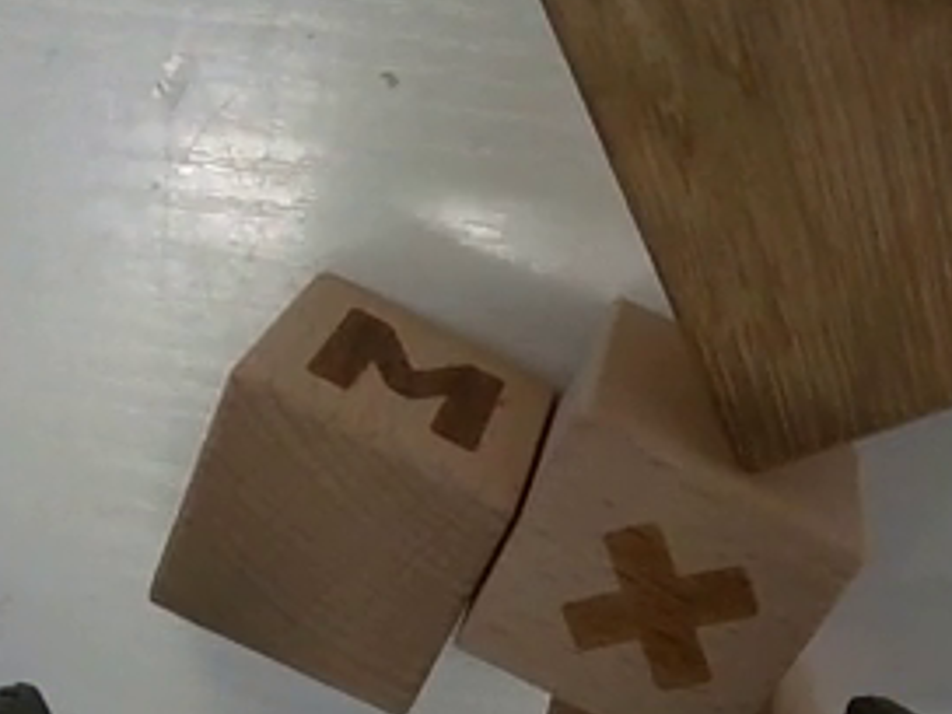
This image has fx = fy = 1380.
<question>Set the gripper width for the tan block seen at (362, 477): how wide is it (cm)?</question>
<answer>2.9</answer>
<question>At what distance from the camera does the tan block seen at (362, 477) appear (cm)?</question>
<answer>13.1</answer>
